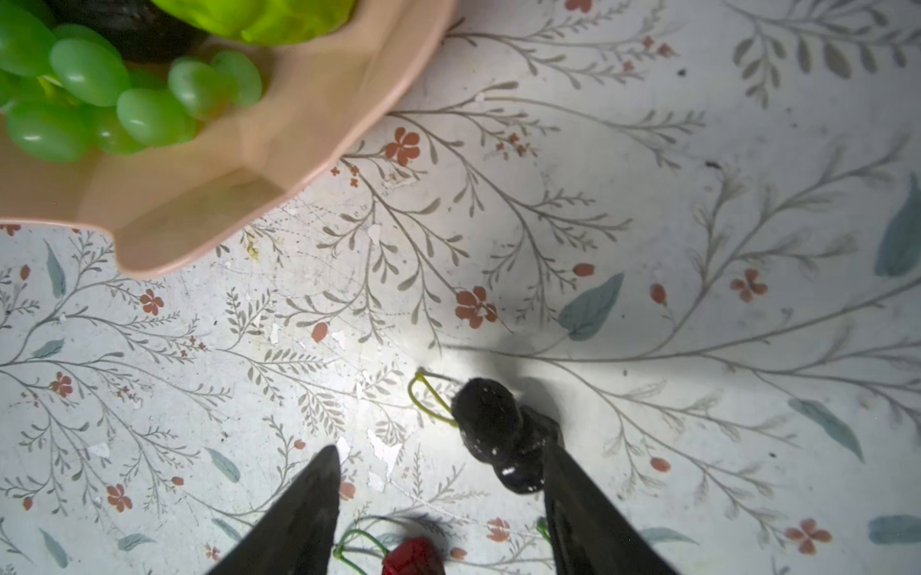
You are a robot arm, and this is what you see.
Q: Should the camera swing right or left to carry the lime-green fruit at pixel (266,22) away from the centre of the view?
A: right
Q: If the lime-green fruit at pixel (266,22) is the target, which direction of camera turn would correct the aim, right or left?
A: left
